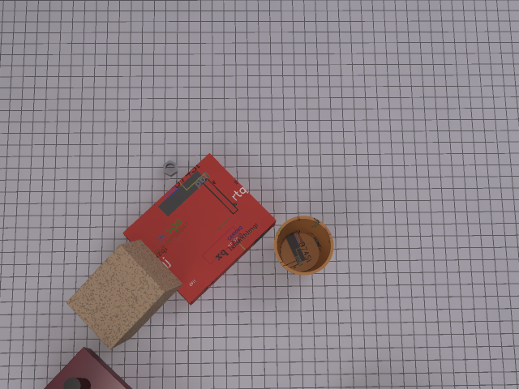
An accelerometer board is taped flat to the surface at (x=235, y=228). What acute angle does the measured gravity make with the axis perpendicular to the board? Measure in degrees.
0 degrees.
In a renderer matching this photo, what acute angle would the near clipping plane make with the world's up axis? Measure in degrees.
77 degrees.
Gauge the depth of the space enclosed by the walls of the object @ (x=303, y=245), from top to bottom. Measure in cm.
4 centimetres.
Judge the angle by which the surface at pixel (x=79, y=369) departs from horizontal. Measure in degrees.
0 degrees.
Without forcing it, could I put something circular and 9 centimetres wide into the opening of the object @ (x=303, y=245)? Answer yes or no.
No.
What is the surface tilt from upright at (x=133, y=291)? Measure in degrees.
69 degrees.
